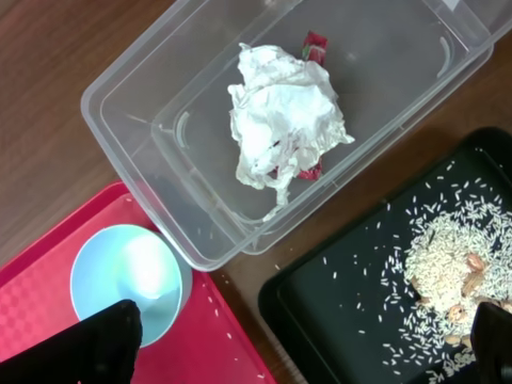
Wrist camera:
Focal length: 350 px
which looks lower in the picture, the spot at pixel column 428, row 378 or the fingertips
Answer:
The spot at pixel column 428, row 378.
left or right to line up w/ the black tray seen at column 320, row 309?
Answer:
Right.
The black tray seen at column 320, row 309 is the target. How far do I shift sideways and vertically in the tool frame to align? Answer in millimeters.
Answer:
13 mm to the right; 183 mm down.
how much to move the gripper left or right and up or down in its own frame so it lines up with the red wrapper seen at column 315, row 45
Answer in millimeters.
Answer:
6 mm to the right; 61 mm up.
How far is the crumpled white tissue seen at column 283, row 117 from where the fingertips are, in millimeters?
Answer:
241 mm.
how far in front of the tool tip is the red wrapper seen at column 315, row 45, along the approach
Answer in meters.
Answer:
0.277 m.
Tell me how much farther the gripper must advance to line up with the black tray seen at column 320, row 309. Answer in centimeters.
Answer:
19.6 cm.
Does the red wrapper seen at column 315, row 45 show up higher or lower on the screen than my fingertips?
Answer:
Higher.
